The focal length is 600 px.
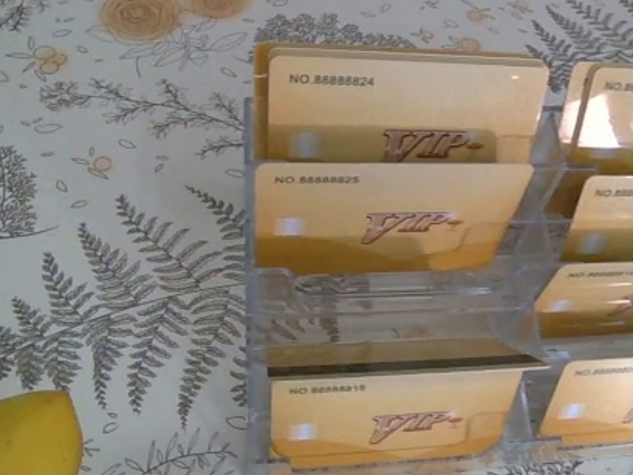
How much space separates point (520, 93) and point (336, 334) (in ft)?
0.413

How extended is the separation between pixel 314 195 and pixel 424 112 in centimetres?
4.2

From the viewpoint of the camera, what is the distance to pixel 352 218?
0.192 m

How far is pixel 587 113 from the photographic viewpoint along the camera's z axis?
7.45 inches

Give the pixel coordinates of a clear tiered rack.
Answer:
[392, 302]

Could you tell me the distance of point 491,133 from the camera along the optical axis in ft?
0.613

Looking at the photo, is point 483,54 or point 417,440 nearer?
point 483,54

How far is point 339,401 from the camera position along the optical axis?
0.661 feet

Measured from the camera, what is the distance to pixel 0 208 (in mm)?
266

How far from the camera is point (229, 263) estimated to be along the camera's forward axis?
0.264 m

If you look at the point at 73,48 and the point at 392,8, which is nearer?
the point at 73,48

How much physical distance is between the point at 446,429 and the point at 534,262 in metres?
0.069

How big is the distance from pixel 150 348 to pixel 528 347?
14.4 centimetres

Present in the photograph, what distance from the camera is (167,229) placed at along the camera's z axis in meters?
0.268

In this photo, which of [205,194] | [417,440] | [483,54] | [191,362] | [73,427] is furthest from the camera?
[205,194]

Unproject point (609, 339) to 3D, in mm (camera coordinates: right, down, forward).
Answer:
(118, 41, 236)

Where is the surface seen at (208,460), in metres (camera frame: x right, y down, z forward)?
(-0.039, 0.082, 0.231)

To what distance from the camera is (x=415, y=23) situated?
13.09 inches
